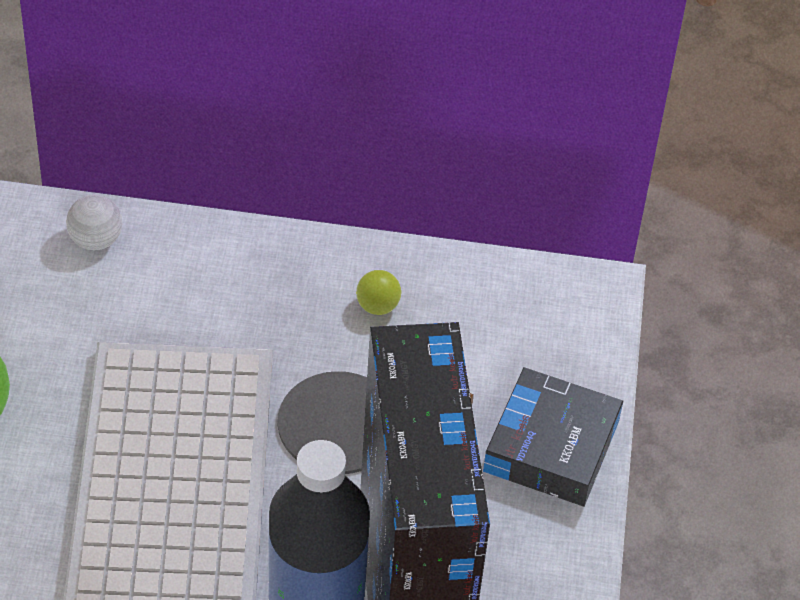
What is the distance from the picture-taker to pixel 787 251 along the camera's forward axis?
263.9 centimetres

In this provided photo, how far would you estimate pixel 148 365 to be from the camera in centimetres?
160.8

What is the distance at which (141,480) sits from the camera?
5.068 ft

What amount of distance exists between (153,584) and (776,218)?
1367 millimetres

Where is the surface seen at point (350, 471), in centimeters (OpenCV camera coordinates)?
(-3.6, 12.3, 157.5)

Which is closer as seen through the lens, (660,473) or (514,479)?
(514,479)

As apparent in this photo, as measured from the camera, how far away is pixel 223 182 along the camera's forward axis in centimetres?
205.2

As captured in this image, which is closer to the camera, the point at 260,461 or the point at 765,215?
the point at 260,461

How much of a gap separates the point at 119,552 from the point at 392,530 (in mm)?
280

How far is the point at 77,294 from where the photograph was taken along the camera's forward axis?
1.67 m

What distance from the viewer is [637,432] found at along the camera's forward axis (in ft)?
8.07

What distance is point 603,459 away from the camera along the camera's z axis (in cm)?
159.2

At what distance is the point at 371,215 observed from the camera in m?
2.06

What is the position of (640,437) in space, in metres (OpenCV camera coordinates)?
(0.270, 0.154, 2.457)

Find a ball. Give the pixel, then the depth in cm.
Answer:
(94, 222), 166.4 cm

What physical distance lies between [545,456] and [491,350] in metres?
0.12

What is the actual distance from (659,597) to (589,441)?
0.80 metres

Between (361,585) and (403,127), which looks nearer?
(361,585)
